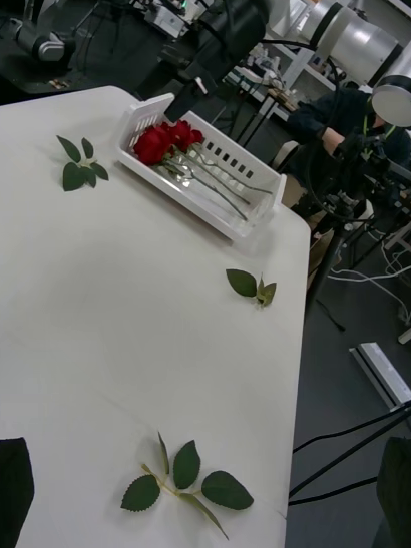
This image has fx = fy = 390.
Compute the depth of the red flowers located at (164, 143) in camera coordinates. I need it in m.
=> 0.896 metres.
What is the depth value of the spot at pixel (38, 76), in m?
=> 2.253 metres.
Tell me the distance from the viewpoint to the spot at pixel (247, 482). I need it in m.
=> 0.477 metres.
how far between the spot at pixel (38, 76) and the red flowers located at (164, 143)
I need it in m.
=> 1.839 metres.
